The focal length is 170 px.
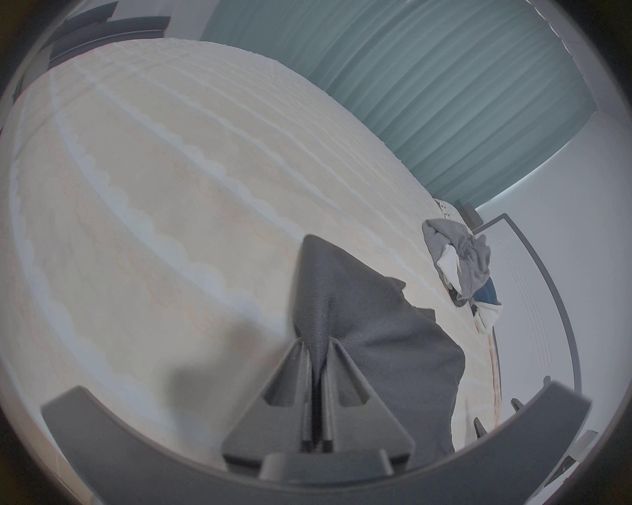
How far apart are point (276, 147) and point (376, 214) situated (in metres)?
0.183

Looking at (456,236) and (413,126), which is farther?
(413,126)

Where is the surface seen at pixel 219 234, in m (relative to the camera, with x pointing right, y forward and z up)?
(-0.065, 0.108, 0.012)

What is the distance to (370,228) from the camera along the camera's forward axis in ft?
0.765

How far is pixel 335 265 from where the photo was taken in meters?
0.140

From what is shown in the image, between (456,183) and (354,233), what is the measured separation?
1675 millimetres

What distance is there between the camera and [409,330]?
0.518 ft

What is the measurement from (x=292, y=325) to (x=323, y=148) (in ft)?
0.969

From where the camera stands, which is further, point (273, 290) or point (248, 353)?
point (273, 290)

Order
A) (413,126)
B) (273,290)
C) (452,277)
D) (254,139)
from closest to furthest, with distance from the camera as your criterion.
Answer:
(273,290)
(254,139)
(452,277)
(413,126)

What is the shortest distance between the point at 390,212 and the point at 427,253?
0.141 metres

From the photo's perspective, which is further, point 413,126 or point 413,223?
point 413,126

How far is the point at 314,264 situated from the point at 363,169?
0.311m

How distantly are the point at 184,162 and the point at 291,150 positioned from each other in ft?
0.465

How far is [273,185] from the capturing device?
0.161 metres

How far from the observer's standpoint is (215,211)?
114 millimetres

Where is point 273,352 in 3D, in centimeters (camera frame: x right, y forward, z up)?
(-2.5, 9.4, -6.1)

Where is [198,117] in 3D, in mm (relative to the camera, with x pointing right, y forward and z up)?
(-136, 142, 159)

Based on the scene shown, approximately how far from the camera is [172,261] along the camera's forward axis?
83 mm

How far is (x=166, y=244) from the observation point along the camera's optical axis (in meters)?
0.084

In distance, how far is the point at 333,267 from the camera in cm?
13.7

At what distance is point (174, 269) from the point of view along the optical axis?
3.22 inches

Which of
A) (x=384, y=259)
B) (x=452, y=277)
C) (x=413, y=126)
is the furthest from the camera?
(x=413, y=126)
